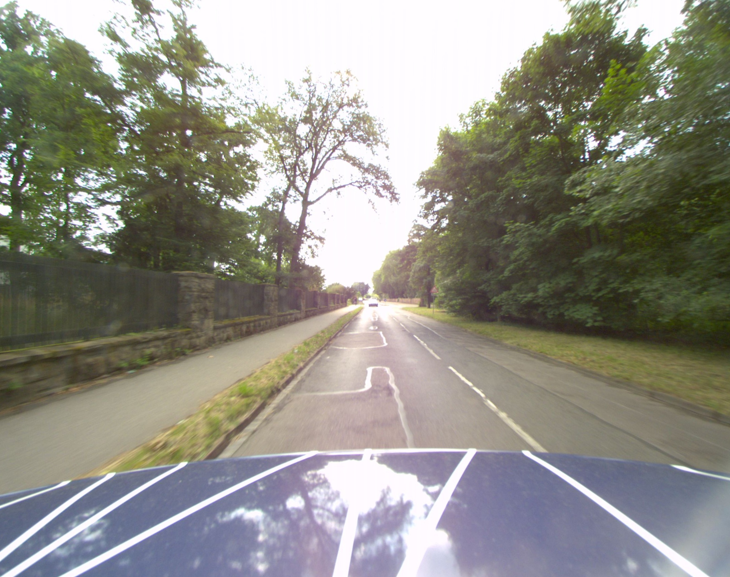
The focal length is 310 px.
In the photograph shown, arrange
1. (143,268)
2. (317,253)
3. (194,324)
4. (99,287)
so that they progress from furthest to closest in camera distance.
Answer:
(317,253)
(143,268)
(194,324)
(99,287)

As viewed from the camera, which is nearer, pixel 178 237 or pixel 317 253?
pixel 178 237

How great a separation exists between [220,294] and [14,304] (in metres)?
5.68

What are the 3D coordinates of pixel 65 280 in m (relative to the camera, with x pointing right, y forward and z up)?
(-4.70, 4.91, 0.13)

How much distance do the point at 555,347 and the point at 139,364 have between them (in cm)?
1191

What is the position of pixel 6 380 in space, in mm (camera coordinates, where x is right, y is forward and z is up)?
(-4450, 3859, -1141)

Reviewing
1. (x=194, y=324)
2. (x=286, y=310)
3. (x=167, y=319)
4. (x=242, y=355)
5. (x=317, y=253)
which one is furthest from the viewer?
(x=317, y=253)

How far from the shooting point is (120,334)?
5990 millimetres

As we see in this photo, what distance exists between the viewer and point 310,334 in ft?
44.9

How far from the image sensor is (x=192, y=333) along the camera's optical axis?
307 inches

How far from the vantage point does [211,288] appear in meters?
8.70

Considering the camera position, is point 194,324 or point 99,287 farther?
point 194,324

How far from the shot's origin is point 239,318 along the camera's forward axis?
1131 cm

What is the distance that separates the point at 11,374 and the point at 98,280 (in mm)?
2048

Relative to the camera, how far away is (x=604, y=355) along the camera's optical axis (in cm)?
880

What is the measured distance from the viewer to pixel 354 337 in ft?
43.1

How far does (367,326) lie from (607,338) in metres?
11.2

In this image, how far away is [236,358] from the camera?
8.12m

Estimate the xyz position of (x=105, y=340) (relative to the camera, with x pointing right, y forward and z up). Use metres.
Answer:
(-4.71, 5.63, -0.95)

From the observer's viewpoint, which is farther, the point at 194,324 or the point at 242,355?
the point at 242,355

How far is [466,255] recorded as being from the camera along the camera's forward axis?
2140cm

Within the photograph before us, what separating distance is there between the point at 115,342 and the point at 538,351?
11.3m

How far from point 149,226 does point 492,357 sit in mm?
12344
